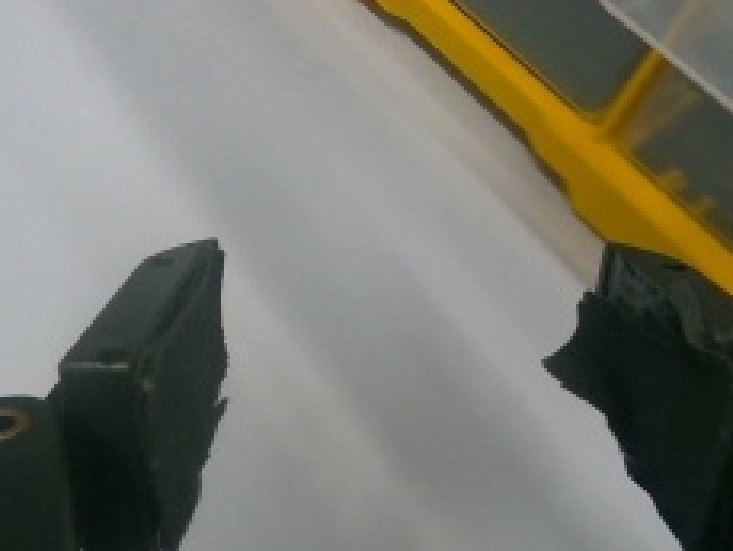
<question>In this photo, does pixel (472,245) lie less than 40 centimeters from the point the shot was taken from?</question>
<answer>yes</answer>
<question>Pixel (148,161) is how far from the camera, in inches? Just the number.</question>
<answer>9.7</answer>
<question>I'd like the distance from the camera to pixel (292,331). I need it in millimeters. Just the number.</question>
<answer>223</answer>
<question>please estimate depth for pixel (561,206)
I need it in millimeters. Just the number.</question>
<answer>277</answer>
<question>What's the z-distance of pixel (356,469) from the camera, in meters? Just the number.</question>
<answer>0.205</answer>
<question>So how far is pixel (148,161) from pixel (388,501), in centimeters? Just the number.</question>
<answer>14.2</answer>
